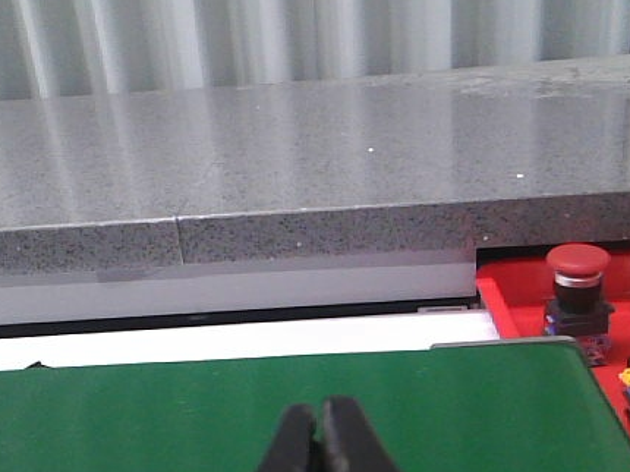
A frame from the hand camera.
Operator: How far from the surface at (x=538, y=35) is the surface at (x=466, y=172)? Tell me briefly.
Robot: Between the surface at (x=466, y=172) and the surface at (x=538, y=35), the distance is 520 millimetres.
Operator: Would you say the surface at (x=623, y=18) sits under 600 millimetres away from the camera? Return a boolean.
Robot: false
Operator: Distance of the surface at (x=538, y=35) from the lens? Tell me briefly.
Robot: From the viewpoint of this photo, the surface at (x=538, y=35) is 1013 millimetres away.
